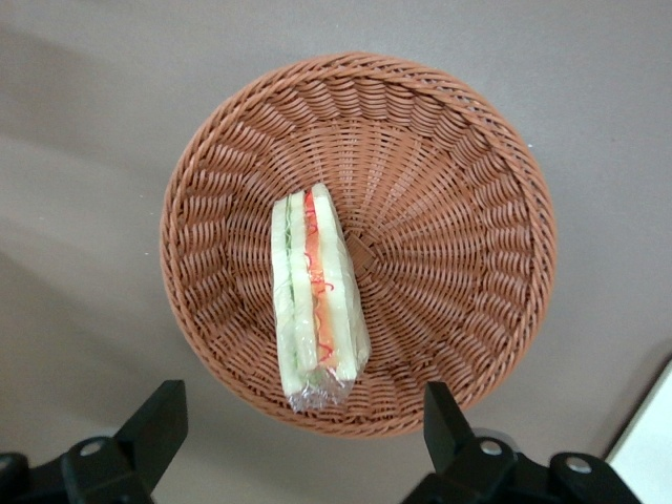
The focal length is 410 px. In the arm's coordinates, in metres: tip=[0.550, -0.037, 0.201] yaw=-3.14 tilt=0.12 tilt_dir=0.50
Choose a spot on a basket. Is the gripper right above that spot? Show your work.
Basket: pixel (435, 183)
Where the gripper would land: (335, 303)
Gap right in the picture ≈ 0.070 m
Gap up in the picture ≈ 0.073 m
Picture right, in the arm's axes = (cos(yaw), sin(yaw)) = (cos(-3.14), sin(-3.14)) = (-1.000, -0.002)
Picture up, in the arm's axes = (-sin(yaw), cos(yaw)) = (0.002, -1.000)
Move = gap right × picture right + gap up × picture up = 0.070 × (-1.000, -0.002) + 0.073 × (0.002, -1.000) = (-0.070, -0.073) m
Target = tip + move = (0.550, -0.037) + (-0.070, -0.073) = (0.480, -0.110) m
Distance to move = √((-0.070)² + (-0.073)²) = 0.101 m
Lined up (within 0.02 m)? 0.101 ≥ 0.02, so no
